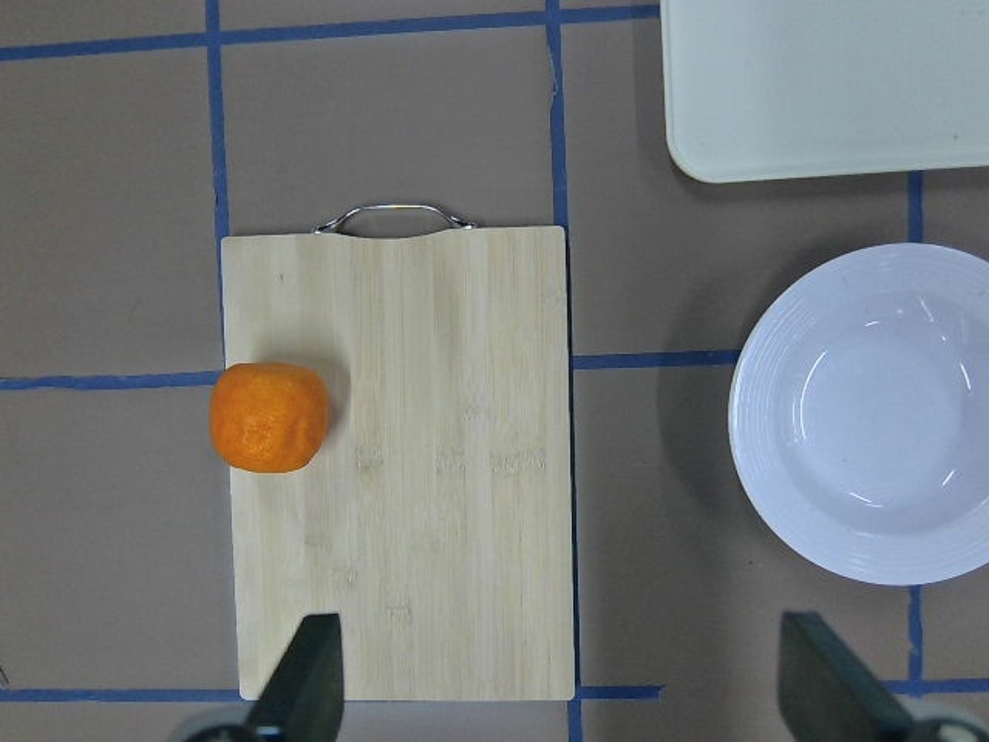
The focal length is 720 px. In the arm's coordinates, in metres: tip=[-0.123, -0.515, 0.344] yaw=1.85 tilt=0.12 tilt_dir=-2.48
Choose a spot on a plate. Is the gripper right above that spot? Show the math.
Plate: pixel (859, 402)
Spot straight below the gripper: (542, 451)
Error right in the image ≈ 0.219 m
Error up in the image ≈ 0.030 m
Image right, in the arm's axes = (cos(yaw), sin(yaw)) = (cos(1.85), sin(1.85)) = (-0.276, 0.961)
Image up, in the arm's axes = (-sin(yaw), cos(yaw)) = (-0.961, -0.276)
Move = error right * image right + error up * image up = 0.219 * (-0.276, 0.961) + 0.030 * (-0.961, -0.276) = (-0.089, 0.202) m
Goal = tip + move = (-0.123, -0.515) + (-0.089, 0.202) = (-0.212, -0.313) m
Distance to move = sqrt((-0.089)^2 + 0.202^2) = 0.221 m
Lined up (within 0.02 m)? 0.221 >= 0.02, so no
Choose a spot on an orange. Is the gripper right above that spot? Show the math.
Orange: pixel (269, 408)
Spot straight below the gripper: (542, 451)
Error right in the image ≈ -0.167 m
Error up in the image ≈ 0.038 m
Image right, in the arm's axes = (cos(yaw), sin(yaw)) = (cos(1.85), sin(1.85)) = (-0.276, 0.961)
Image up, in the arm's axes = (-sin(yaw), cos(yaw)) = (-0.961, -0.276)
Move = error right * image right + error up * image up = -0.167 * (-0.276, 0.961) + 0.038 * (-0.961, -0.276) = (0.010, -0.171) m
Goal = tip + move = (-0.123, -0.515) + (0.010, -0.171) = (-0.113, -0.686) m
Distance to move = sqrt(0.010^2 + (-0.171)^2) = 0.171 m
Lined up (within 0.02 m)? 0.171 >= 0.02, so no
